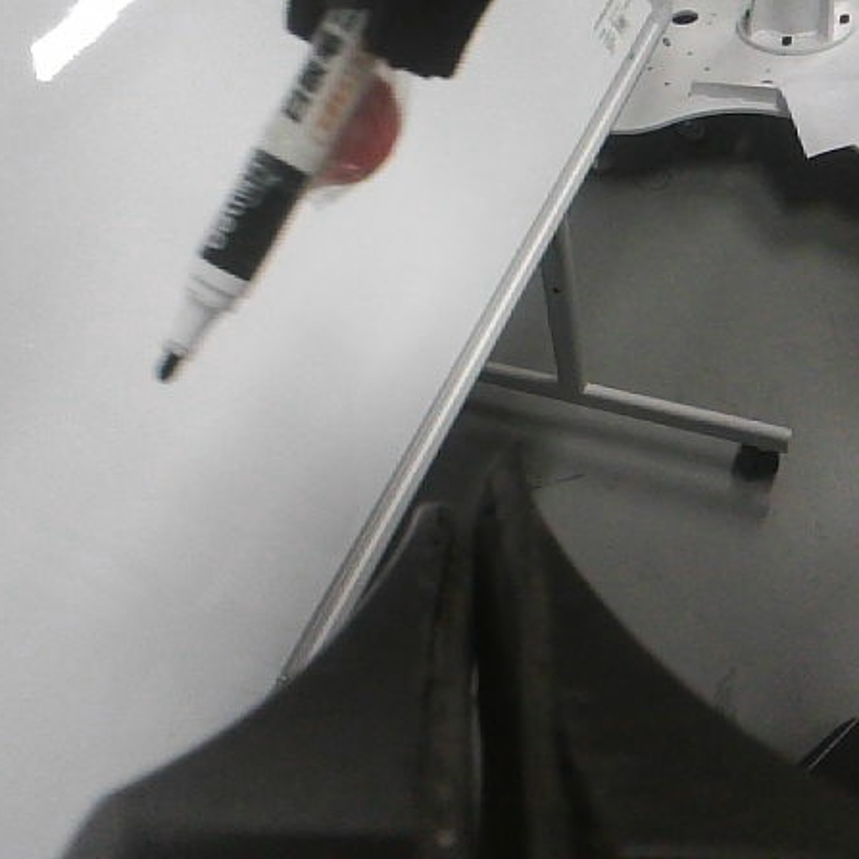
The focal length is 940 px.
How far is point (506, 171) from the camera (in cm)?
60.6
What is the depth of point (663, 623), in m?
1.240
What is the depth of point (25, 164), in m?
0.399
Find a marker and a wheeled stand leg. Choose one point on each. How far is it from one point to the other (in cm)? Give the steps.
Marker: pixel (302, 129), depth ~ 20.4 cm
Wheeled stand leg: pixel (763, 441), depth ~ 131.3 cm
Difference in the image plane ~ 46.2 cm
Depth difference = 131.3 - 20.4 = 110.9 cm
Distance = sqrt(difference in the image plane**2 + depth difference**2) = sqrt(46.2**2 + 110.9**2) = 120.1 cm
